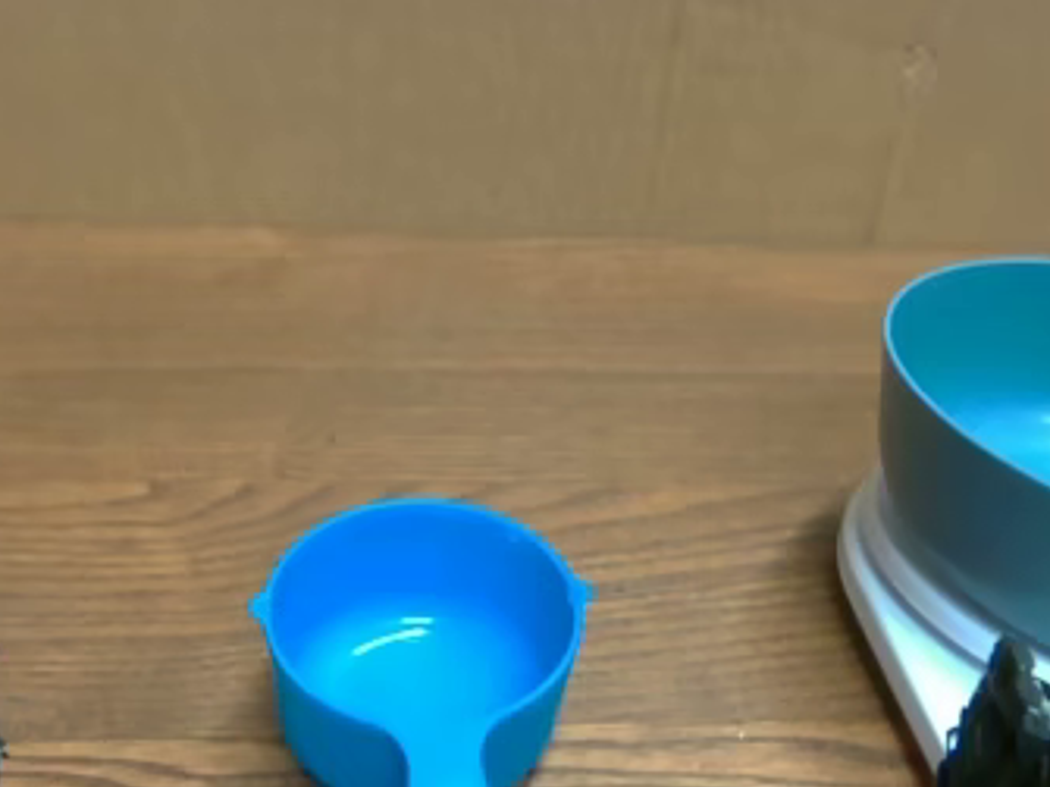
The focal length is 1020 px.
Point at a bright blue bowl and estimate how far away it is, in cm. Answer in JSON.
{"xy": [418, 603], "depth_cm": 32.2}
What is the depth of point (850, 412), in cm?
46.8
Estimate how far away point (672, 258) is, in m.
0.60
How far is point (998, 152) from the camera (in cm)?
62.3
